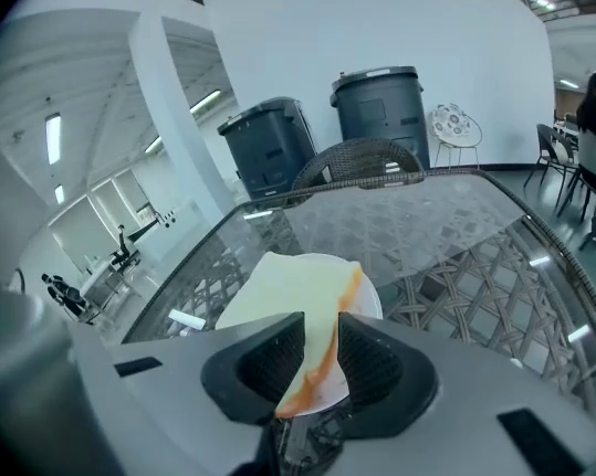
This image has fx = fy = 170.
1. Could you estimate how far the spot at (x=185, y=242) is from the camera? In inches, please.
139.7 inches.
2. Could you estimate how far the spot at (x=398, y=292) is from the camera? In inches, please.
5.7 inches.
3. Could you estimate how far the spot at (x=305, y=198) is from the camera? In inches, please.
14.8 inches.
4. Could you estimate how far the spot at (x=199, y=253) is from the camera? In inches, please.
13.6 inches.
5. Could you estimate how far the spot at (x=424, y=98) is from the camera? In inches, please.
39.2 inches.
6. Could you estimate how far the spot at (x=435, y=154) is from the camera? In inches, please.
47.7 inches.
